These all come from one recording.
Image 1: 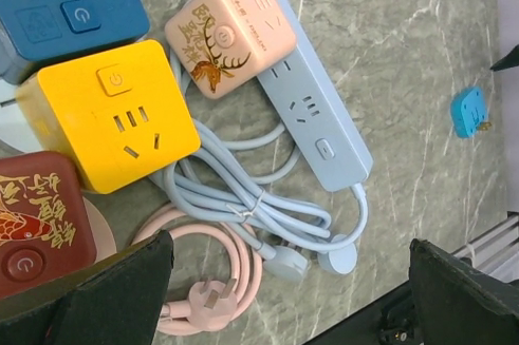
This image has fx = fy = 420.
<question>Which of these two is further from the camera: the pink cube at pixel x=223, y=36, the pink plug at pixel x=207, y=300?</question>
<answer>the pink plug</answer>
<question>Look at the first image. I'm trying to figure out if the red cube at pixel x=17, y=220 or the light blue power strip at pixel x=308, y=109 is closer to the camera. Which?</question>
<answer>the red cube</answer>
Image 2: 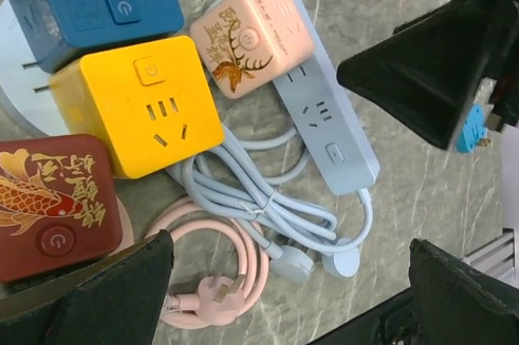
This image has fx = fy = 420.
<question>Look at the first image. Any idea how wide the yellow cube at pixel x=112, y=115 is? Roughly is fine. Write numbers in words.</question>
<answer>eight centimetres</answer>
